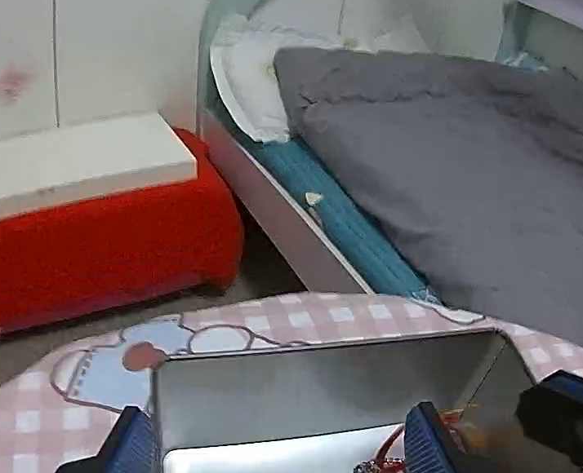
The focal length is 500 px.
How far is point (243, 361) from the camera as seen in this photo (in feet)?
0.565

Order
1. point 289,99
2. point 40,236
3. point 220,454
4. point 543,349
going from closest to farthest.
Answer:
point 220,454 → point 543,349 → point 40,236 → point 289,99

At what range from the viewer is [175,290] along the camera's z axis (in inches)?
46.88

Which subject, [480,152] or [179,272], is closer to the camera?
[480,152]

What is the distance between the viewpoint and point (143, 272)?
3.637 feet

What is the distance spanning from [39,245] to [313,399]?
0.902m

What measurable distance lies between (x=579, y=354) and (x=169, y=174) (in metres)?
0.919

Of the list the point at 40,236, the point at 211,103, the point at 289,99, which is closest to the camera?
the point at 40,236

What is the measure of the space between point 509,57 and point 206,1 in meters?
1.200

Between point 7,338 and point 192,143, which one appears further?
point 192,143

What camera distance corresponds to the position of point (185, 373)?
0.556 ft

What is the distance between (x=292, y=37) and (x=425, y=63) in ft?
1.172

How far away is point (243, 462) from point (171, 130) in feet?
3.603

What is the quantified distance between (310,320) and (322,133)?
78.4cm

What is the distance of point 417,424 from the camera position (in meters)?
0.107

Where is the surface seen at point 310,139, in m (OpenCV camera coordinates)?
(0.040, -0.205, 1.045)

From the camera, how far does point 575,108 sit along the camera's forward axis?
136.0 centimetres

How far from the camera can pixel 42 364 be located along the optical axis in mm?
231

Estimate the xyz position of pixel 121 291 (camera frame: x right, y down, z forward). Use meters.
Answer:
(-0.388, 0.121, 1.104)

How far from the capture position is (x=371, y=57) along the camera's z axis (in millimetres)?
1182

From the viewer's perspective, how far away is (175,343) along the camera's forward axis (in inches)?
9.84

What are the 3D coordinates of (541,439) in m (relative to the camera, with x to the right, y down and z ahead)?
(0.074, 0.058, 0.126)
